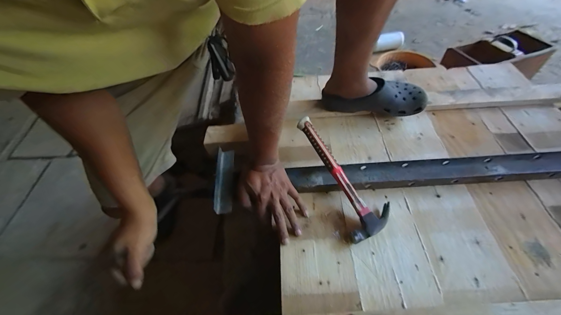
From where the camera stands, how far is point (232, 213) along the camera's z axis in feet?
2.352

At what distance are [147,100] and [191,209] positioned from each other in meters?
0.659

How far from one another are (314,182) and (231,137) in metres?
0.375

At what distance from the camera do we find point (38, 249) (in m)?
1.008

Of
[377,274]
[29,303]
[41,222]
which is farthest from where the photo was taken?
[41,222]

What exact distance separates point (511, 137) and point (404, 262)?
0.445m

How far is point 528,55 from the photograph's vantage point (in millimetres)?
897

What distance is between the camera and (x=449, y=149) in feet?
1.922

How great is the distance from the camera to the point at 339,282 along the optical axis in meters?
0.429

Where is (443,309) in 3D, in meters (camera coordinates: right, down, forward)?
(0.257, 0.241, 0.391)

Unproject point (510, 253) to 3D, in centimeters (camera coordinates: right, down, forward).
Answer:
(41.6, 17.3, 44.8)

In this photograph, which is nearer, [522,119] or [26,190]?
[522,119]

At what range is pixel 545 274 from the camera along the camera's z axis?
0.422 metres

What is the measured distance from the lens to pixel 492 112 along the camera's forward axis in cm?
66.1

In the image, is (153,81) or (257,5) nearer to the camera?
(257,5)

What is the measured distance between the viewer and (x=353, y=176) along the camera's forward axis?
1.774 ft

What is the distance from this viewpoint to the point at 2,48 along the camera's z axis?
19.4 cm

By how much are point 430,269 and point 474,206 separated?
0.177 m

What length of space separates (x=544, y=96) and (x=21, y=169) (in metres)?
2.153

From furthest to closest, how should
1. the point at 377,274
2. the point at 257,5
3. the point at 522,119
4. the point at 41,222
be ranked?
the point at 41,222 → the point at 522,119 → the point at 377,274 → the point at 257,5

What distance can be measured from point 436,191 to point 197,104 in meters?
0.967

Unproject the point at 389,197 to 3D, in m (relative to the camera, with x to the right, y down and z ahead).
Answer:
(0.230, 0.084, 0.522)

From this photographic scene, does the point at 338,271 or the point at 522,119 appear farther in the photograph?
the point at 522,119
